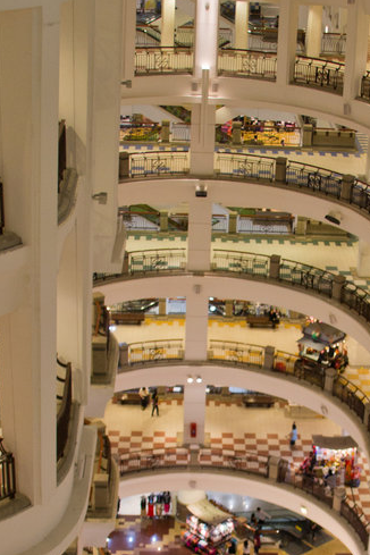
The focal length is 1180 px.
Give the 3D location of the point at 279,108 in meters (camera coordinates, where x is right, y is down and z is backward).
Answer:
(2.01, -3.54, -25.29)

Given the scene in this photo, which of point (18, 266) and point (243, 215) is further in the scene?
point (243, 215)

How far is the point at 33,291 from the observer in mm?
9066

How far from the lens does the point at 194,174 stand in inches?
1020

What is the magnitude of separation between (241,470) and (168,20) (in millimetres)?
9857

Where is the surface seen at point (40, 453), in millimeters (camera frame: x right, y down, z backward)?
(-1175, 1428, -9605)

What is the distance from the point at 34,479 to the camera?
31.8 ft

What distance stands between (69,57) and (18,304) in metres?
3.10

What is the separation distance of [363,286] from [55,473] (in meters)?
17.5

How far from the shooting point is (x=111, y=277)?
25.5m

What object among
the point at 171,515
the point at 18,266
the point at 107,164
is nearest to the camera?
the point at 18,266

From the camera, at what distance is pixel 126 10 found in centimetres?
1954

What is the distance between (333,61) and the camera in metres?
25.1

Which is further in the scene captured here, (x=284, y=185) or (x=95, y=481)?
(x=284, y=185)

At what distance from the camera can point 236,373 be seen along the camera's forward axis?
2628 cm

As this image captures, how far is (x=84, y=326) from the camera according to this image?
463 inches

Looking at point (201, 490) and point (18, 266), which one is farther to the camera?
point (201, 490)

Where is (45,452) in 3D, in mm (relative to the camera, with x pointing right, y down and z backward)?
(-1136, 1428, -9665)

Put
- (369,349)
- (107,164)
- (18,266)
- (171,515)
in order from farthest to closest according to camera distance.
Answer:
1. (171,515)
2. (369,349)
3. (107,164)
4. (18,266)

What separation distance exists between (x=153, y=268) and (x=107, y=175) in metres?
12.8

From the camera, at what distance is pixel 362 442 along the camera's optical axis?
22.7m

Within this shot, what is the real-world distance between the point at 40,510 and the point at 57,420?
3.05 feet

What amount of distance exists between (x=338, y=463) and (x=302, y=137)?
26.3 ft
